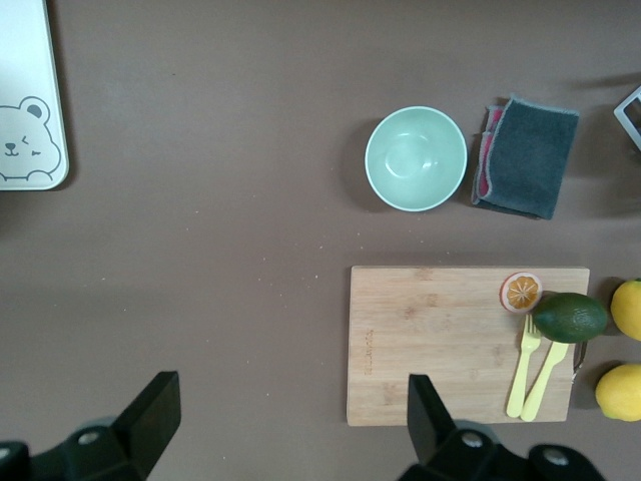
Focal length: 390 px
Ignoring sideways offset, the cutting board @ (437, 323) is ahead of the fingertips along the gripper's axis by 35.8 centimetres.
Compared with the jaws, the cutting board @ (437, 323) is off to the right.
